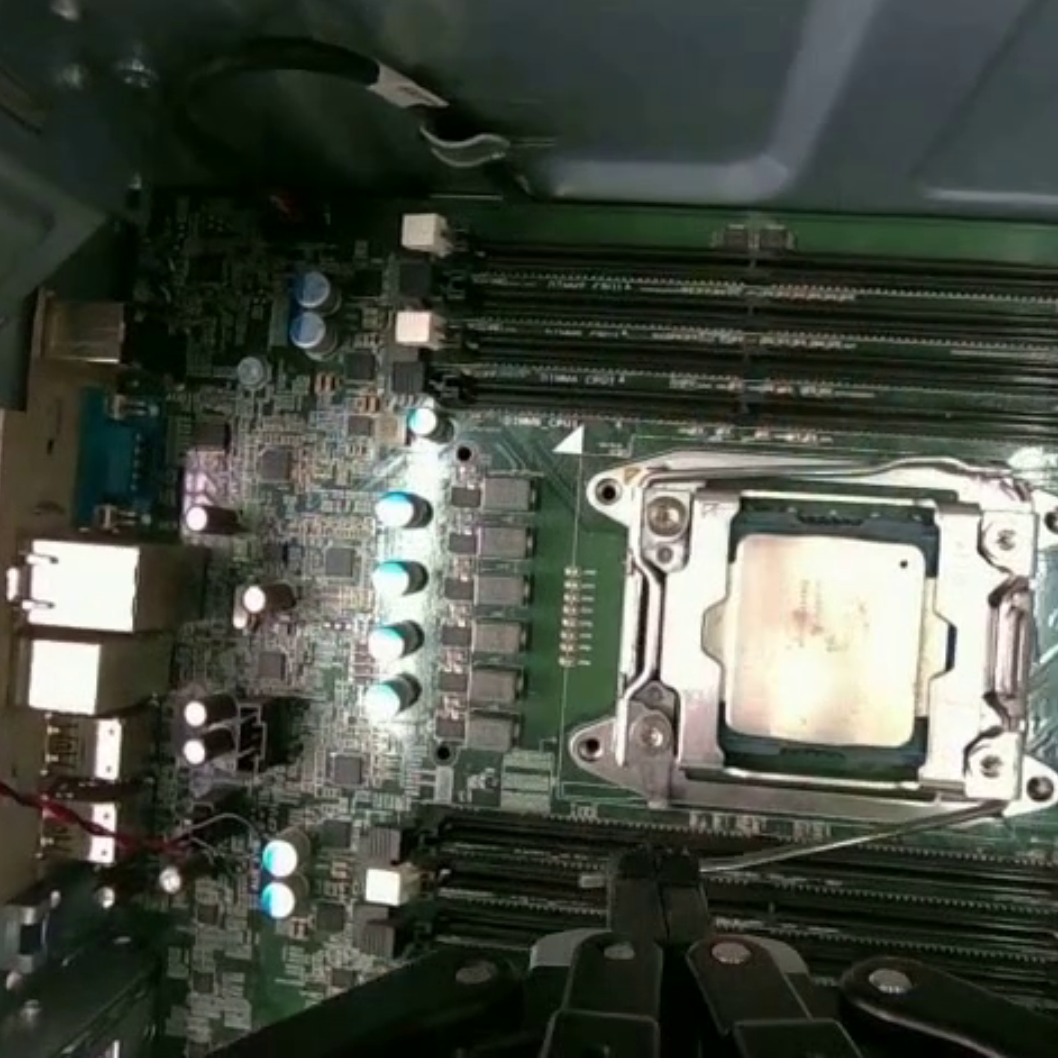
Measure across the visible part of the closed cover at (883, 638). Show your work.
Actual span ≈ 8.5 cm
Endpoints: (623, 619), (1037, 650)
Apparent span = √((1037 − 623)² + (650 − 619)²) = 415 px
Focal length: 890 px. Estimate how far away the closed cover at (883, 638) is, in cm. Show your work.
Distance from the camera = focal length × actual span ÷ apparent span = 890 × 8.5 ÷ 415 = 18.2 cm
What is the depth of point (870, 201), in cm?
18.4
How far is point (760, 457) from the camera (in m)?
0.19
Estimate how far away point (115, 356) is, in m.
0.18
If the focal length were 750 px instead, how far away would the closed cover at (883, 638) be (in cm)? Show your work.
Distance from the camera = focal length × actual span ÷ apparent span = 750 × 8.5 ÷ 415 = 15.4 cm
